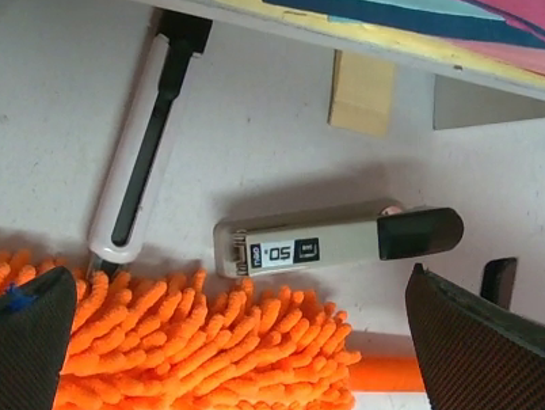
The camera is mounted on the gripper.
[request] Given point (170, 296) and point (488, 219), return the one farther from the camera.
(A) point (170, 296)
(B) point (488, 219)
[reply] (B) point (488, 219)
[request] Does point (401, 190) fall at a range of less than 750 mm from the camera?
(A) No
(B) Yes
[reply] (B) Yes
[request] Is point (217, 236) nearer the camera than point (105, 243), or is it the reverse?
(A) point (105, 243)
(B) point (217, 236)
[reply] (A) point (105, 243)
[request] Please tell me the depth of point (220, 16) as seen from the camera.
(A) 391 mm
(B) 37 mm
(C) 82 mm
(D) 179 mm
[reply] (D) 179 mm
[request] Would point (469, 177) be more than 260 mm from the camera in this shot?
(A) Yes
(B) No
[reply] (A) Yes
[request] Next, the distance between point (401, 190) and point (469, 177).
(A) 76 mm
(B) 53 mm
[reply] (A) 76 mm
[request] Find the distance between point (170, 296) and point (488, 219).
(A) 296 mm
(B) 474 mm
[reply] (A) 296 mm
